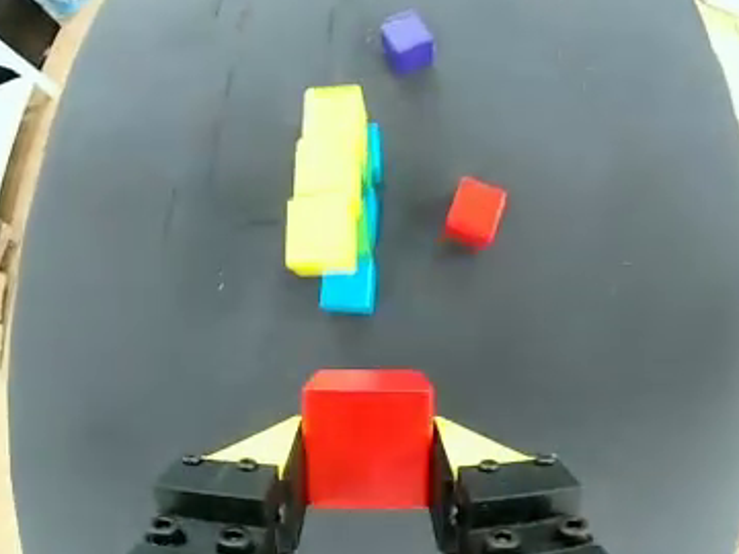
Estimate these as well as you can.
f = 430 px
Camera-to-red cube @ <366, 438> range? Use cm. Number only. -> 10.0
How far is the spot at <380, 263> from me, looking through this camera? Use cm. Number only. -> 29.0
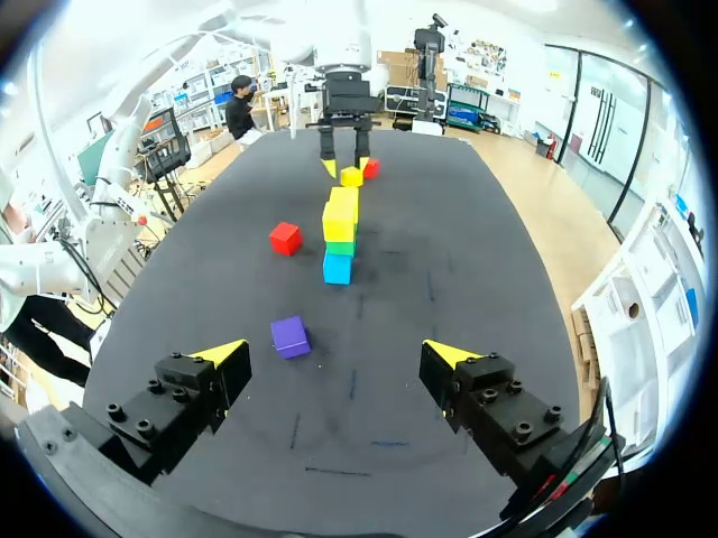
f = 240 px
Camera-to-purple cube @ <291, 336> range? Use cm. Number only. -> 20.9
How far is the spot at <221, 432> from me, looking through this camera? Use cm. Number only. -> 16.6
